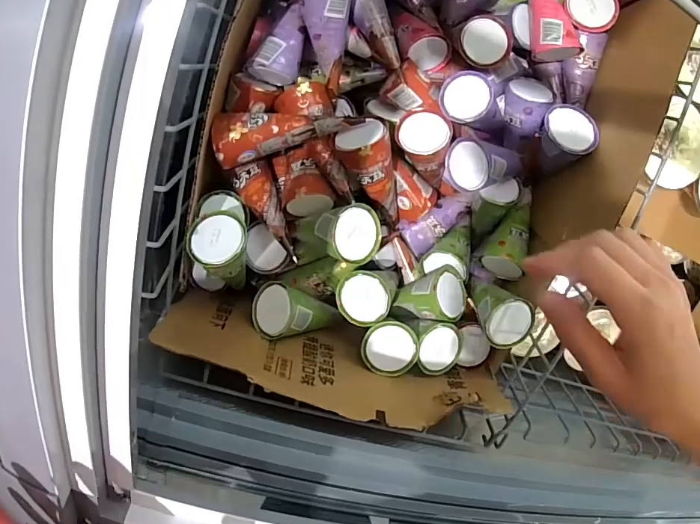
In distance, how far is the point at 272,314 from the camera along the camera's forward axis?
472 millimetres

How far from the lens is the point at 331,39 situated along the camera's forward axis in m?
0.44

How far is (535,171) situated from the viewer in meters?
0.53

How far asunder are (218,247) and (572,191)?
14.44 inches

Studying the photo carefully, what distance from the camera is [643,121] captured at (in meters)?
0.35

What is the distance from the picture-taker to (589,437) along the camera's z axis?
48.1 cm

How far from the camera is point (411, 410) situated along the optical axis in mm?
438

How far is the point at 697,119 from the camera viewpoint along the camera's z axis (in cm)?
37.5

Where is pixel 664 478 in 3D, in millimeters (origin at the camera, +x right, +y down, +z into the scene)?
(461, 300, 500)

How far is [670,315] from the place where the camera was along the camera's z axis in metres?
0.18

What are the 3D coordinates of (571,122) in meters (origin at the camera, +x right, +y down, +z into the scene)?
(0.228, -0.154, 0.429)

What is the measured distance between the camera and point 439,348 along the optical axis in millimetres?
498

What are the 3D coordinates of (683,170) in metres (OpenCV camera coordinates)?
(0.359, -0.115, 0.401)
